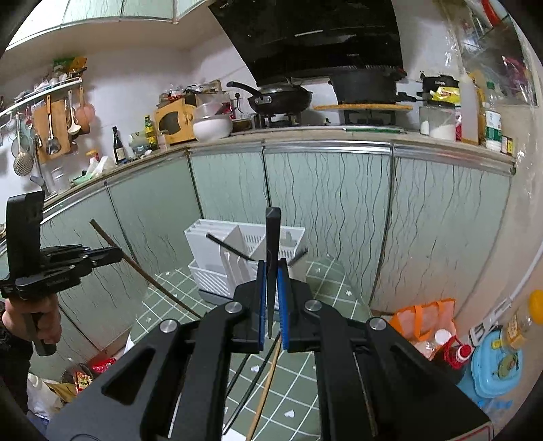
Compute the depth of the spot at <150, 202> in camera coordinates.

83.1 centimetres

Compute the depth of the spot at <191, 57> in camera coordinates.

132.2 centimetres

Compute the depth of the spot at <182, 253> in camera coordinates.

103.4 centimetres

